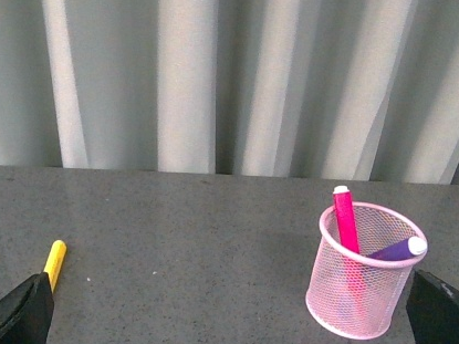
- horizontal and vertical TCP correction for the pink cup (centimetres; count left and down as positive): (-13.9, 19.7)
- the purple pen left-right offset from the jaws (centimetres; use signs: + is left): -18.6
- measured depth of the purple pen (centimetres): 37.1
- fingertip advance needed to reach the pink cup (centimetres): 21.3
